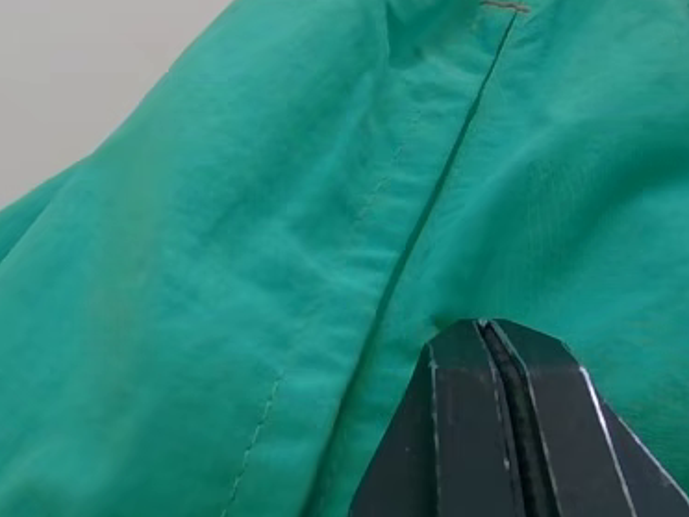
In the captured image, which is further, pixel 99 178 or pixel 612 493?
pixel 99 178

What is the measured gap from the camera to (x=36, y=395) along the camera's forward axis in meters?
0.090

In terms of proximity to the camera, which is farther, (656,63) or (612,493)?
(656,63)

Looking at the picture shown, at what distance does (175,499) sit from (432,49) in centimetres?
9.9

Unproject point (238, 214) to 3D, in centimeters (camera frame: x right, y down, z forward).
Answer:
(-1.5, -0.6, 10.2)

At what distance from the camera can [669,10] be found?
0.444 ft

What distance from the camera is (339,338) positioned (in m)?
0.094

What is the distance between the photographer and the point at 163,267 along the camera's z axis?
0.093 m

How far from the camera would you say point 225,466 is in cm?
8.0

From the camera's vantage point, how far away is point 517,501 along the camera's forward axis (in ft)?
0.197

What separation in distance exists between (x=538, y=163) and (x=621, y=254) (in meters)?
0.018

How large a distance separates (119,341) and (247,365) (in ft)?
0.050

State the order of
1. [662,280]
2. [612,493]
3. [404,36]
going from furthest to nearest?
[404,36]
[662,280]
[612,493]

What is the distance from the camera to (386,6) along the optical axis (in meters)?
0.137

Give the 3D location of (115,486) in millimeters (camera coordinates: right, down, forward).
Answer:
(-23, 23, 76)

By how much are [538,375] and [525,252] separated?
37 millimetres

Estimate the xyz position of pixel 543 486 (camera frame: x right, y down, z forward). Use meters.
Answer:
(0.017, 0.019, 0.061)

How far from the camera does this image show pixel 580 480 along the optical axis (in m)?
0.061

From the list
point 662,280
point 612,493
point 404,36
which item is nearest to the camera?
point 612,493

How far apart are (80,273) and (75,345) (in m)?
0.012

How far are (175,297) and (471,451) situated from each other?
0.043 meters

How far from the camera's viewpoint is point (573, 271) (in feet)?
0.340

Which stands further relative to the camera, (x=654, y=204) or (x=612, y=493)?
(x=654, y=204)
